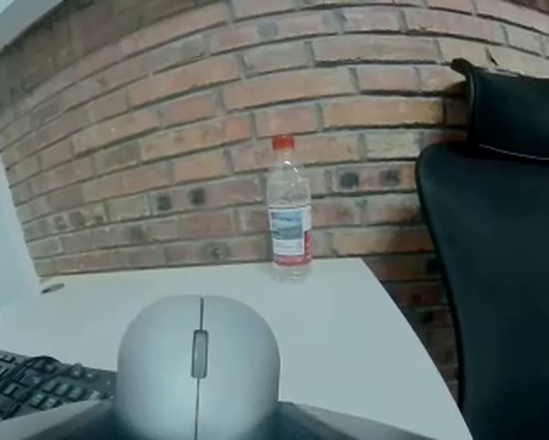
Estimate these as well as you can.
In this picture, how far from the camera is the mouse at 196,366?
The mouse at 196,366 appears at a camera distance of 7.1 centimetres.
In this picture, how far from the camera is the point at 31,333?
The point at 31,333 appears at a camera distance of 27.1 centimetres.
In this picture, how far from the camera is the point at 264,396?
The point at 264,396 appears at a camera distance of 7.6 centimetres.
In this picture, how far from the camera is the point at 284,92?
The point at 284,92 appears at a camera distance of 47.5 centimetres.
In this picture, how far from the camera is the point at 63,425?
The point at 63,425 appears at a camera distance of 3.8 centimetres.
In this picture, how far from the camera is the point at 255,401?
The point at 255,401 appears at a camera distance of 7.3 centimetres.
